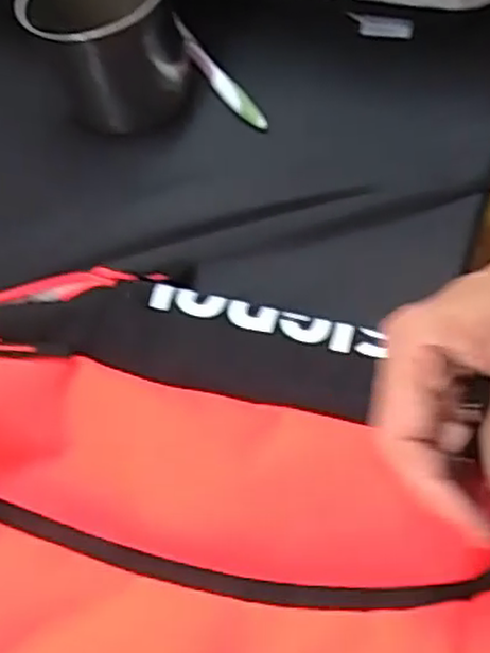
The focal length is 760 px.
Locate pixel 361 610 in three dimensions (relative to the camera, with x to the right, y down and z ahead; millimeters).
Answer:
(47, 111, 305)

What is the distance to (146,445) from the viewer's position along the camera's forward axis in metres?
0.397

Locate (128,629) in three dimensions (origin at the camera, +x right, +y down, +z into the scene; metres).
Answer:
(-0.045, 0.121, 0.320)

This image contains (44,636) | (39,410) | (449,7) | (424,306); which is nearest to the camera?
(424,306)

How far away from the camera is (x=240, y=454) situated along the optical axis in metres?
0.387

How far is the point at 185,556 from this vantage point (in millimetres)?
361

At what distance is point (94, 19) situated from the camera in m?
0.517

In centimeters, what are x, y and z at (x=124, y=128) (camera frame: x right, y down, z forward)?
(-8.8, -14.8, 56.4)

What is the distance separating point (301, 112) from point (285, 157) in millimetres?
47

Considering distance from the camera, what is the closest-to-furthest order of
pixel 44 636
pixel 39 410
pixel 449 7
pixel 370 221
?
1. pixel 44 636
2. pixel 39 410
3. pixel 370 221
4. pixel 449 7

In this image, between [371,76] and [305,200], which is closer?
[305,200]

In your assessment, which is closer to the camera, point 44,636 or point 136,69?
point 44,636

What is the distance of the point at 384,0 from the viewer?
21.38 inches

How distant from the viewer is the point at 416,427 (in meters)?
0.258

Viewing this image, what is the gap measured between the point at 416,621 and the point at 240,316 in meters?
0.187

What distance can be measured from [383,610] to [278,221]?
256 millimetres

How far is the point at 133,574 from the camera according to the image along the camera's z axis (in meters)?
0.337

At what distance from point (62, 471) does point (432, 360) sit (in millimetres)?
209

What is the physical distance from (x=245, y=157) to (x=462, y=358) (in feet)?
1.009

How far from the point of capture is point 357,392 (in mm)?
396

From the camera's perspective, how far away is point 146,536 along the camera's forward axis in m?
0.370

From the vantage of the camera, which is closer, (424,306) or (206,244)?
(424,306)

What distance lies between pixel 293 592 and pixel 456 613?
0.223 feet
